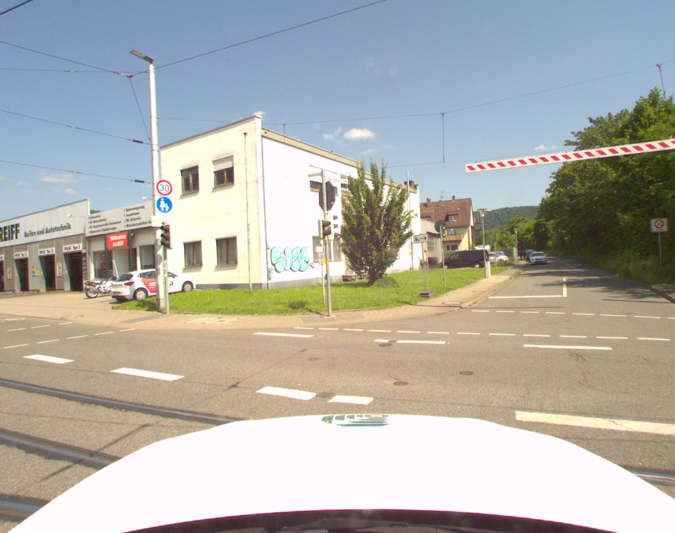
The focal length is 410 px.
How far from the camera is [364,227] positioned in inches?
759

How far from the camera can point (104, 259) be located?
30.7 meters

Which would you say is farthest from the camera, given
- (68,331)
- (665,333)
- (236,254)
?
(236,254)

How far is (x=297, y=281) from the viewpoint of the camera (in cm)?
2334

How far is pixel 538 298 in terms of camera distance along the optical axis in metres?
14.9

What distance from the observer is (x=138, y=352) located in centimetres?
836

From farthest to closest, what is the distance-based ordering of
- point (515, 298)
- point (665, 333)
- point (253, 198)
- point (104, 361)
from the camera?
point (253, 198) > point (515, 298) > point (665, 333) > point (104, 361)

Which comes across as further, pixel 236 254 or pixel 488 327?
pixel 236 254

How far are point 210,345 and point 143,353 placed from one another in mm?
1279

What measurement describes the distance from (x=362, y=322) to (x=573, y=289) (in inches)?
437

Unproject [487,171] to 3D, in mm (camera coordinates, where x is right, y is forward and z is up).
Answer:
(4469, 12107, 2804)

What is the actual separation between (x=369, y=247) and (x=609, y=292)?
31.9ft

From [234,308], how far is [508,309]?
885 centimetres

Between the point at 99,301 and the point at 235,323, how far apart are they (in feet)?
45.2

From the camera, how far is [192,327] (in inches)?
472

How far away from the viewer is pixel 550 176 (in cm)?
6466

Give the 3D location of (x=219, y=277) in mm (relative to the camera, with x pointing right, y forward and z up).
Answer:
(-6421, 22788, -593)

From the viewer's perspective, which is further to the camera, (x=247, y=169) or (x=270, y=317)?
(x=247, y=169)

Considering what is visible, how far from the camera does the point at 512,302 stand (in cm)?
1444

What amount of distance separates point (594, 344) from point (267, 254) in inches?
640

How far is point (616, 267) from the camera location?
25.4 m

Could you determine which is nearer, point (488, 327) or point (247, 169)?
point (488, 327)

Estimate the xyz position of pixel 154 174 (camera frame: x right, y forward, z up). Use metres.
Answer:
(-7.02, 16.09, 3.49)
